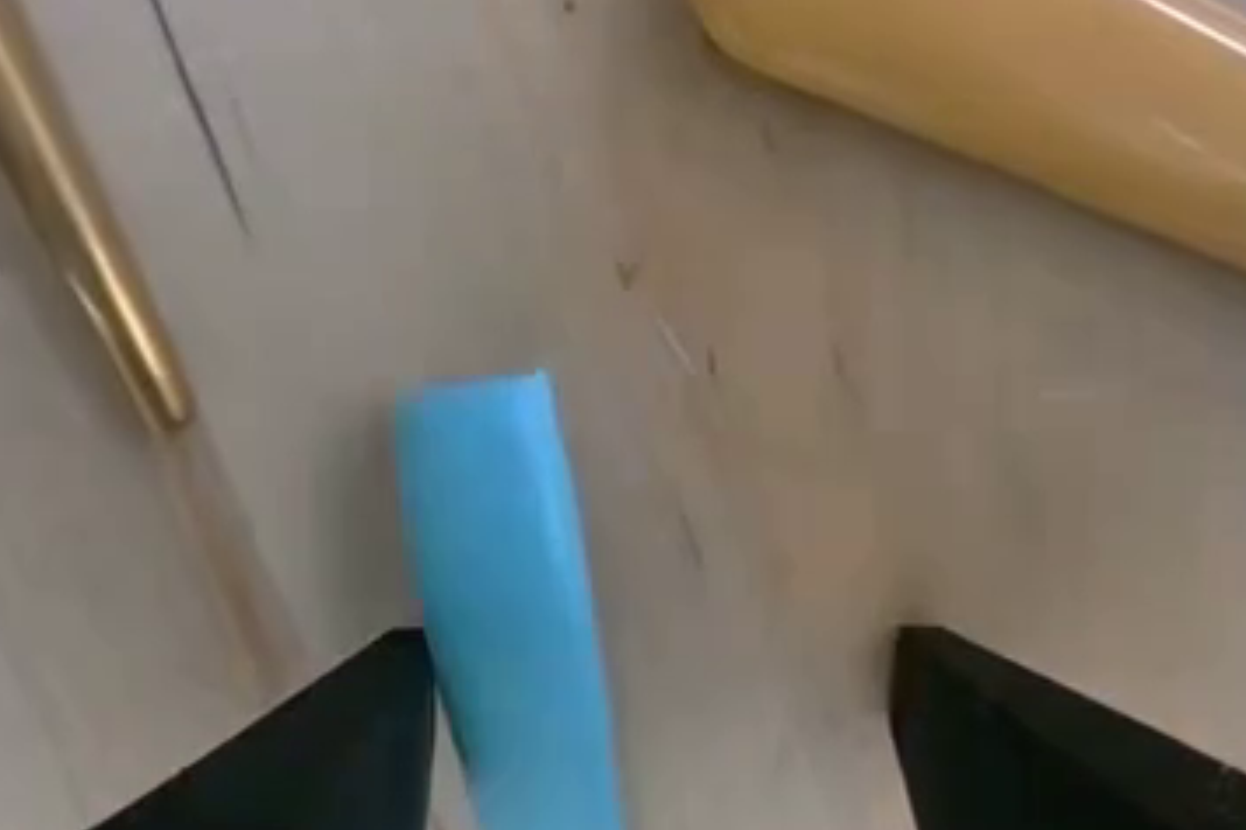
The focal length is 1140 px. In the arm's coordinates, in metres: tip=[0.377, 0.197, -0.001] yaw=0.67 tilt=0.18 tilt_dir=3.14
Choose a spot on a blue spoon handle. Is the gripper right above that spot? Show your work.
Blue spoon handle: pixel (516, 660)
Going straight down, the gripper lands at: (696, 679)
Gap right in the image ≈ -0.015 m
Gap up in the image ≈ 0.007 m
Image right, in the arm's axes = (cos(yaw), sin(yaw)) = (cos(0.67), sin(0.67)) = (0.784, 0.621)
Image up, in the arm's axes = (-sin(yaw), cos(yaw)) = (-0.621, 0.784)
Move = gap right * image right + gap up * image up = -0.015 * (0.784, 0.621) + 0.007 * (-0.621, 0.784) = (-0.016, -0.004) m
Target = tip + move = (0.377, 0.197) + (-0.016, -0.004) = (0.361, 0.193) m
Length of the move = sqrt((-0.016)^2 + (-0.004)^2) = 0.016 m
Lined up (within 0.02 m)? 0.016 < 0.02, so yes
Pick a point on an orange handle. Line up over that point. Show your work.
Orange handle: pixel (1223, 113)
Going straight down, the gripper lands at: (696, 679)
Gap right in the image ≈ 0.038 m
Gap up in the image ≈ 0.051 m
Image right, in the arm's axes = (cos(yaw), sin(yaw)) = (cos(0.67), sin(0.67)) = (0.784, 0.621)
Image up, in the arm's axes = (-sin(yaw), cos(yaw)) = (-0.621, 0.784)
Move = gap right * image right + gap up * image up = 0.038 * (0.784, 0.621) + 0.051 * (-0.621, 0.784) = (-0.002, 0.064) m
Target = tip + move = (0.377, 0.197) + (-0.002, 0.064) = (0.375, 0.261) m
Length of the move = sqrt((-0.002)^2 + 0.064^2) = 0.064 m
Already lined up (within 0.02 m)? 0.064 >= 0.02, so no
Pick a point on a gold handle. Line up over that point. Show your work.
Gold handle: pixel (15, 155)
Going straight down, the gripper lands at: (696, 679)
Gap right in the image ≈ -0.058 m
Gap up in the image ≈ 0.048 m
Image right, in the arm's axes = (cos(yaw), sin(yaw)) = (cos(0.67), sin(0.67)) = (0.784, 0.621)
Image up, in the arm's axes = (-sin(yaw), cos(yaw)) = (-0.621, 0.784)
Move = gap right * image right + gap up * image up = -0.058 * (0.784, 0.621) + 0.048 * (-0.621, 0.784) = (-0.075, 0.002) m
Target = tip + move = (0.377, 0.197) + (-0.075, 0.002) = (0.302, 0.199) m
Length of the move = sqrt((-0.075)^2 + 0.002^2) = 0.075 m
Already lined up (within 0.02 m)? 0.075 >= 0.02, so no
